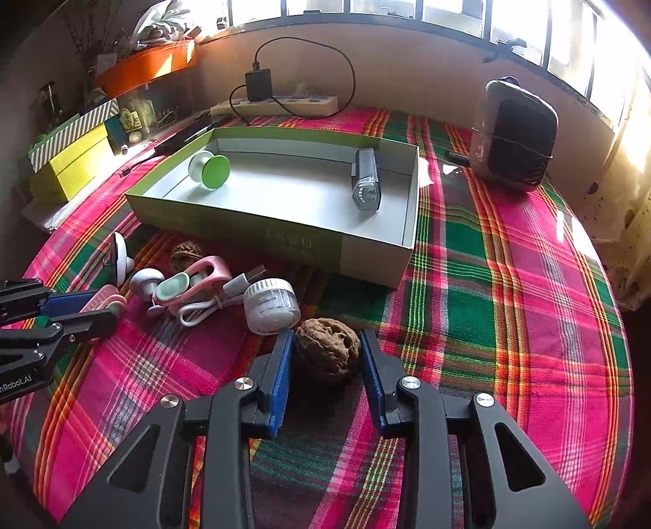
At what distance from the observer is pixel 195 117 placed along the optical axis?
46.3 centimetres

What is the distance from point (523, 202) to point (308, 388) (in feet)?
1.042

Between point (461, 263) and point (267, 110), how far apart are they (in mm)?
422

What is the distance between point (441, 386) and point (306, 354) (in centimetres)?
7.4

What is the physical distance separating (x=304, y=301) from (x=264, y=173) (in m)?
0.157

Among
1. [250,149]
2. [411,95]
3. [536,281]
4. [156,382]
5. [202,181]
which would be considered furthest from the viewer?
[411,95]

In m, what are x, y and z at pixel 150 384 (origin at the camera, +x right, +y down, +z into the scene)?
(-0.099, 0.064, 0.107)

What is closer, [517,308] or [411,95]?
[517,308]

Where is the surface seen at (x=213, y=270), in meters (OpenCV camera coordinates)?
(-0.065, -0.001, 0.139)

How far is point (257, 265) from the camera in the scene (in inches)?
6.36

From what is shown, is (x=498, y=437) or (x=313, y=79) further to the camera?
(x=313, y=79)

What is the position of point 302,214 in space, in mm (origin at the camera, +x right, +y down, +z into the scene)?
(-17, -46, 193)

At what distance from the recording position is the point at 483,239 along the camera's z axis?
0.182 meters

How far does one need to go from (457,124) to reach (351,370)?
52.9 centimetres

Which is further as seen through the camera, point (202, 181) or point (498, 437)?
point (202, 181)

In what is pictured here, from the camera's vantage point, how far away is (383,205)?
200mm

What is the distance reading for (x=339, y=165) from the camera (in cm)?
24.1

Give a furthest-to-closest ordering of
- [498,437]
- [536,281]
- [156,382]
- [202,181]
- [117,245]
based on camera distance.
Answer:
[202,181]
[536,281]
[117,245]
[156,382]
[498,437]

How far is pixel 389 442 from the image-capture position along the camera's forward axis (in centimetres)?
9.5

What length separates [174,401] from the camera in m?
0.064

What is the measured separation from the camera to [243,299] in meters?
0.124

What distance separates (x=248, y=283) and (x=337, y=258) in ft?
0.172

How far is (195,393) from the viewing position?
10.8cm
